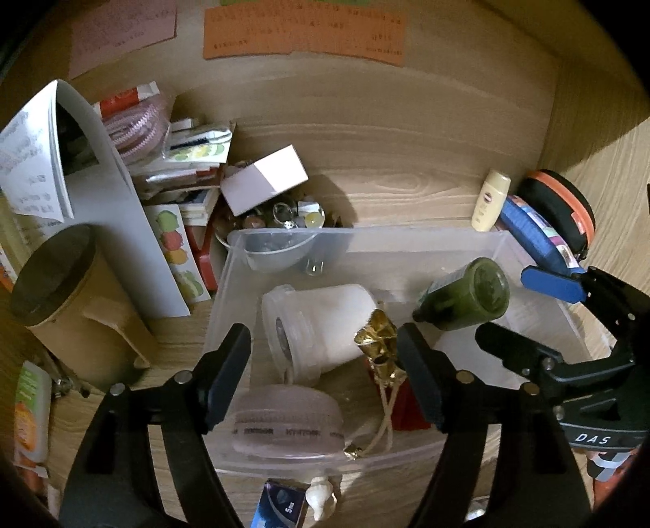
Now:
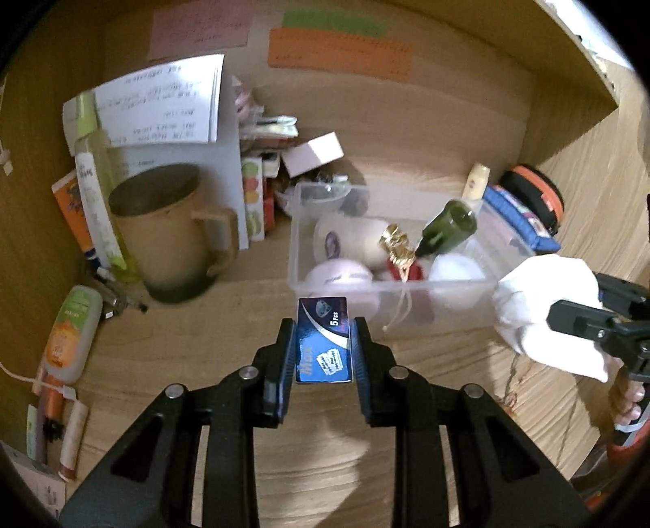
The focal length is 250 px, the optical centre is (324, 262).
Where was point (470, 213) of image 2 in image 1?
[499, 278]
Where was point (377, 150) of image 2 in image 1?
[363, 159]
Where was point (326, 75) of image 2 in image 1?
[284, 62]
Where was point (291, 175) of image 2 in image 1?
[236, 213]
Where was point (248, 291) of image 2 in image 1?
hidden
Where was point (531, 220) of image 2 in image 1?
[560, 247]
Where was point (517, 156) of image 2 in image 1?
[537, 158]
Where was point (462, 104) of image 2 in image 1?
[474, 94]
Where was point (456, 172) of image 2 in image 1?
[467, 180]
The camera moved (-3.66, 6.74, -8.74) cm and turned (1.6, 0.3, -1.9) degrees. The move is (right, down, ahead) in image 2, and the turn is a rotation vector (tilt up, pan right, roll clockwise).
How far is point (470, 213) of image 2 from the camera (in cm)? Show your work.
Same point in image 1: (499, 278)
Lens distortion: too large to triangulate
Depth ~ 22.1 cm
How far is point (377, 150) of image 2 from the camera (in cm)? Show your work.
Same point in image 1: (363, 159)
Lens distortion: too large to triangulate
Depth ~ 36.6 cm
